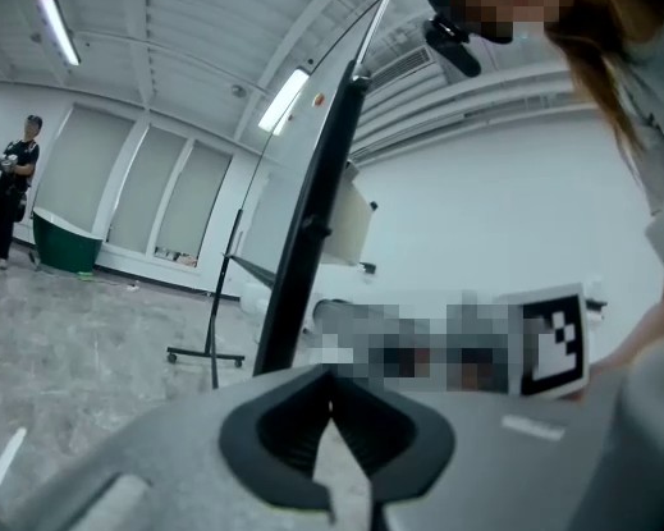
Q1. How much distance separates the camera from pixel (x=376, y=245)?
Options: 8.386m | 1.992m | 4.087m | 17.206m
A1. 1.992m

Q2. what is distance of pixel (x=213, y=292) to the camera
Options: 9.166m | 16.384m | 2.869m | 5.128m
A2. 2.869m

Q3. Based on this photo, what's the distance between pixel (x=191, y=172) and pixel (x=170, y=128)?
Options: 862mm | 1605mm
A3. 862mm

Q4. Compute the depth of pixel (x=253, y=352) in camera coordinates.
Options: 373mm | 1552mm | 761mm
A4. 1552mm

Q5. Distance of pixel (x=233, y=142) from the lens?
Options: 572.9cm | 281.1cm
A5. 281.1cm

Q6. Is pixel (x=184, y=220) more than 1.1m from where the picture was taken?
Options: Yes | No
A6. Yes

